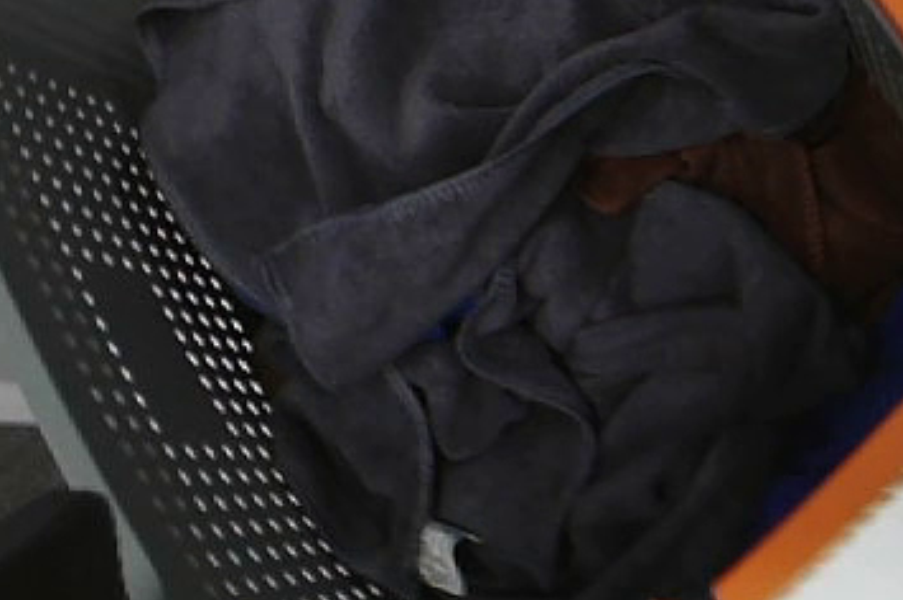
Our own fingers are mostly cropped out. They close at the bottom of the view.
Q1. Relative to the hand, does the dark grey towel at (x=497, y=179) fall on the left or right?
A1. Left

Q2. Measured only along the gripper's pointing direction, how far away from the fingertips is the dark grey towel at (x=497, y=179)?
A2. 25.3 centimetres

